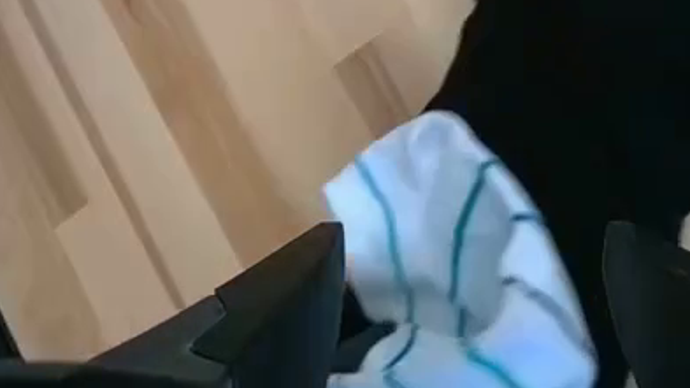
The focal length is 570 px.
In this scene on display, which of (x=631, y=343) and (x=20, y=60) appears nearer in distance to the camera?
(x=631, y=343)

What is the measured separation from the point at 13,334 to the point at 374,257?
26.5 cm

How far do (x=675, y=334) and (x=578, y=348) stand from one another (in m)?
0.076

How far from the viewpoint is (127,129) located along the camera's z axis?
31.9 cm

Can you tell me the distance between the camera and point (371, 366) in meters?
0.173

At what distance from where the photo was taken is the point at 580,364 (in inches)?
5.88

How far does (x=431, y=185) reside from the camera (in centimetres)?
18.1

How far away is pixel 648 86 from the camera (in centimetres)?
16.8

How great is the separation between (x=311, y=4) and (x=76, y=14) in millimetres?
140

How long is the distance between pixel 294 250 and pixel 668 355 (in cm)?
5.9

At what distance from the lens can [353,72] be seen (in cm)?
27.1

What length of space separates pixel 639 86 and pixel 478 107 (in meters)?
0.052

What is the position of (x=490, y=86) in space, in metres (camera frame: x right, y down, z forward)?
(0.050, -0.036, 0.189)

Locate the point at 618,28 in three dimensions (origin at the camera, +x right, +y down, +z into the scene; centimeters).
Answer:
(8.7, -5.2, 17.0)

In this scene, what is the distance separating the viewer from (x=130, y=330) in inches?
12.86

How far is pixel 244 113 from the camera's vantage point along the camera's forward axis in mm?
293

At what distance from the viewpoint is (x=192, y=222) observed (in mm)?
309

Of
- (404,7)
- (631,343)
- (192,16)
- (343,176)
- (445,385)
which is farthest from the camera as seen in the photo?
(192,16)

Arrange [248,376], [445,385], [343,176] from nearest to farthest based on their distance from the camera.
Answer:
1. [248,376]
2. [445,385]
3. [343,176]

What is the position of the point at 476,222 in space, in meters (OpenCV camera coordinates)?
(0.040, 0.008, 0.168)

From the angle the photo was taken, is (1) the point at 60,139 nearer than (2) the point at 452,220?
No

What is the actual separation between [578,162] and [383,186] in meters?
0.064

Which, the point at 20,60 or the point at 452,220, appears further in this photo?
the point at 20,60
